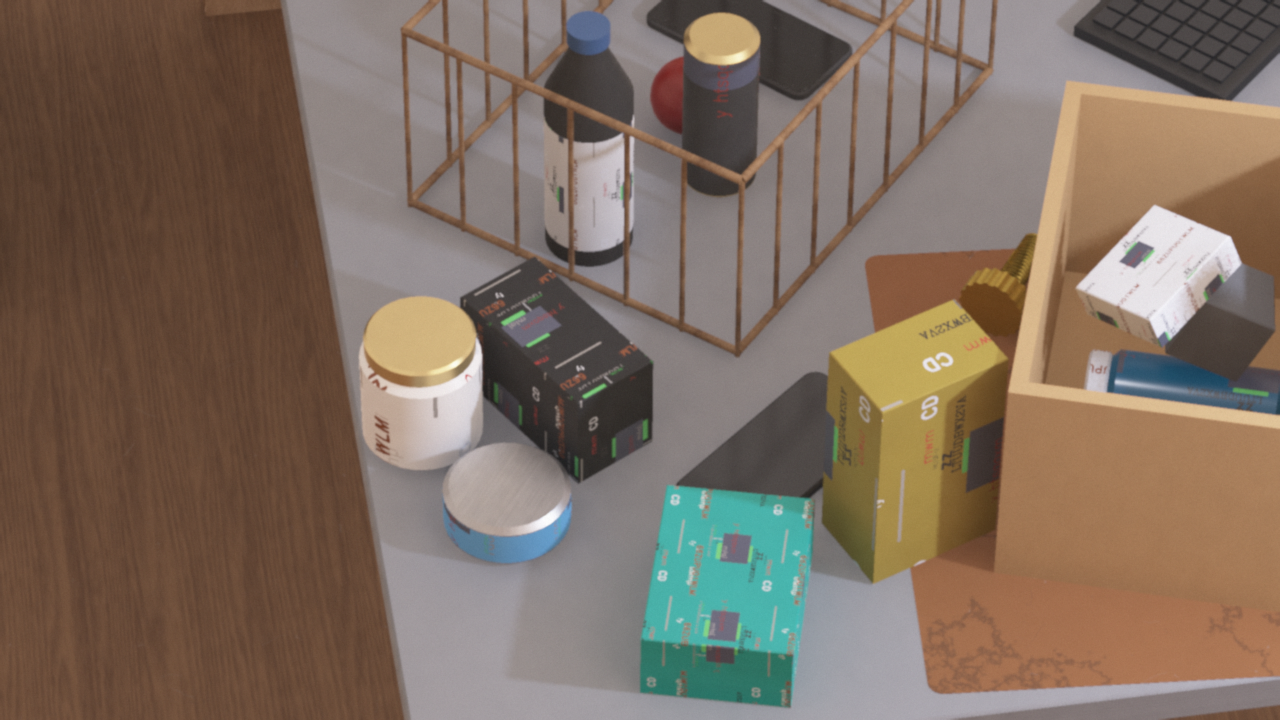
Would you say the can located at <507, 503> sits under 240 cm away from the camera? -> no
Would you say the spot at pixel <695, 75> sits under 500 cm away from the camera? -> yes
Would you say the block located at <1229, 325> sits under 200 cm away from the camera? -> no
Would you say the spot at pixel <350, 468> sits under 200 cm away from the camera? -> no
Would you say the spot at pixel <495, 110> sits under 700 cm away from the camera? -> yes
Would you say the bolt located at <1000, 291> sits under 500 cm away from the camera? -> yes
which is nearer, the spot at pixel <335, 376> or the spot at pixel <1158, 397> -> the spot at pixel <1158, 397>
